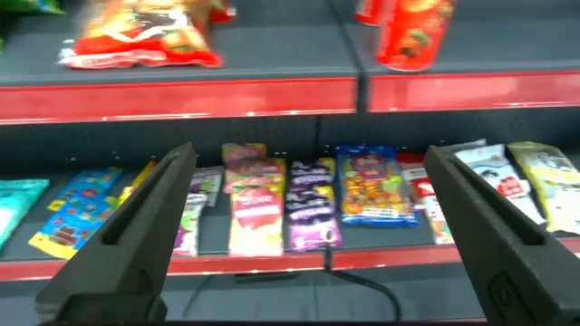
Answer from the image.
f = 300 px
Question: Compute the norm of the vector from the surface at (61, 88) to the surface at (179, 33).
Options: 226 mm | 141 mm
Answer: 141 mm

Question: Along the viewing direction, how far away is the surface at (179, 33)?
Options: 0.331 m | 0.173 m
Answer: 0.331 m

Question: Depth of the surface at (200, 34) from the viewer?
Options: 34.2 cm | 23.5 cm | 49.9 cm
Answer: 34.2 cm

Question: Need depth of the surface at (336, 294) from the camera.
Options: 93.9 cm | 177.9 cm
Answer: 93.9 cm

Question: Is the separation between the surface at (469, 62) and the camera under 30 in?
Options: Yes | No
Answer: Yes

